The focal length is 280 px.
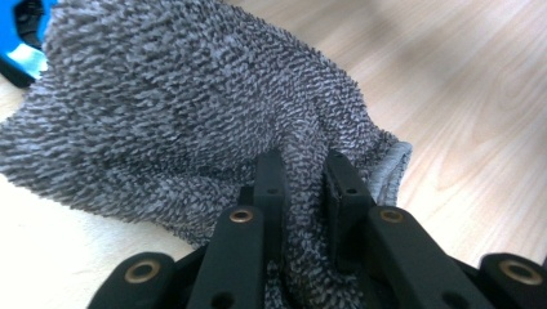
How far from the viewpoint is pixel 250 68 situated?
0.292 ft

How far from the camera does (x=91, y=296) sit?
3.74 inches

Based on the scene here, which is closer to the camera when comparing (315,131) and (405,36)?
(315,131)

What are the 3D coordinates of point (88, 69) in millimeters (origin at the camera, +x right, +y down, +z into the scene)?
(-48, -22, 71)

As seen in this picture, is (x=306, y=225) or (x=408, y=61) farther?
(x=408, y=61)

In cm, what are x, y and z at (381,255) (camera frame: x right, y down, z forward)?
(2.4, 2.2, 6.1)

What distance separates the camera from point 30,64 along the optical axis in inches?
3.57

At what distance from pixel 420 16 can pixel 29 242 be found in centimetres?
23.2

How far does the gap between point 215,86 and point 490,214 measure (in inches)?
6.53

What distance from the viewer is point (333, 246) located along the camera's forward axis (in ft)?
0.258

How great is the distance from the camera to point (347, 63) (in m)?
0.153

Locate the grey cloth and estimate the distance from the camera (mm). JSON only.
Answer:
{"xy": [175, 110], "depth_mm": 81}

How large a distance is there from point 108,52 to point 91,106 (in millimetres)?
15

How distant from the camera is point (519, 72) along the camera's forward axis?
0.646 ft

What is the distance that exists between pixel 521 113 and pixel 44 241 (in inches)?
10.52

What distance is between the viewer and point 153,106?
79mm

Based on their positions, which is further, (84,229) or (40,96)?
(84,229)

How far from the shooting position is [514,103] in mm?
186
